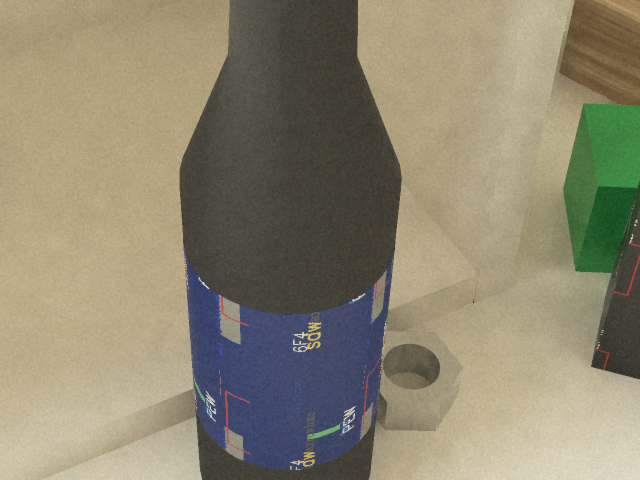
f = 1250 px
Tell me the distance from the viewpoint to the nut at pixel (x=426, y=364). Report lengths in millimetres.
approximately 457 millimeters
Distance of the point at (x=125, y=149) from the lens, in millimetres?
approximately 518 millimeters
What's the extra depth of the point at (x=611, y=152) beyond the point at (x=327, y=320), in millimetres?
approximately 143 millimeters
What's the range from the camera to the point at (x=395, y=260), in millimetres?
approximately 480 millimeters
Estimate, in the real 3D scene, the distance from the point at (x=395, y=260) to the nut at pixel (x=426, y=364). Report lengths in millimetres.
approximately 45 millimeters
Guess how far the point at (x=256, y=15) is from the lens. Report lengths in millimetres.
approximately 283 millimeters
